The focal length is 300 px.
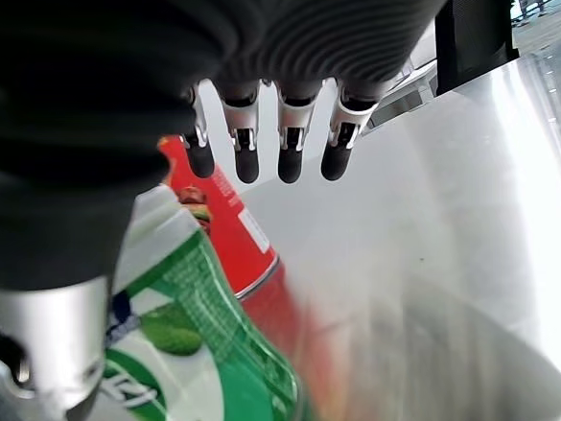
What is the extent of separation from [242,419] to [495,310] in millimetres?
153

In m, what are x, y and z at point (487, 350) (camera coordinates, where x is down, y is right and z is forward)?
(0.073, 0.107, 0.158)

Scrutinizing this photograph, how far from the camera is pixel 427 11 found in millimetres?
69

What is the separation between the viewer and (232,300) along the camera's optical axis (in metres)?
0.125

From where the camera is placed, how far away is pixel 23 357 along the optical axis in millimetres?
61

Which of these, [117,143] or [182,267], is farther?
[182,267]

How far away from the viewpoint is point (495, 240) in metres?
0.220

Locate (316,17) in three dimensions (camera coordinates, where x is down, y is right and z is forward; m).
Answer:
(-0.039, 0.007, 0.065)

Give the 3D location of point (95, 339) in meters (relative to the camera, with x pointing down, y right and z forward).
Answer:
(0.031, -0.045, 0.070)

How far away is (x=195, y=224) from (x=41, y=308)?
0.069m

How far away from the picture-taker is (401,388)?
0.159m

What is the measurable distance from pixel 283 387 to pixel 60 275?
0.103 metres

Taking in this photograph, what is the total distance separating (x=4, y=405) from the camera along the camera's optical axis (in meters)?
0.099

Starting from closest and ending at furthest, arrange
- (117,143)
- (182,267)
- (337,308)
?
1. (117,143)
2. (182,267)
3. (337,308)

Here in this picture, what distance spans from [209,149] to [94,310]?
0.105 m

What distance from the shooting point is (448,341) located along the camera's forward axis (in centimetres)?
17.1

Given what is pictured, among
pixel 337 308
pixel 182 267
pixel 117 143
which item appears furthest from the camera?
pixel 337 308

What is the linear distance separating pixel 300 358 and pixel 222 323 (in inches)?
4.20

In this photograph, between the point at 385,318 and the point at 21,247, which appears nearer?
the point at 21,247

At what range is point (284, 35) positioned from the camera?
6.9cm

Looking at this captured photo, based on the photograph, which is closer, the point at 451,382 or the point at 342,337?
the point at 451,382

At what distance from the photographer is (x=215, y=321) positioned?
0.116 m
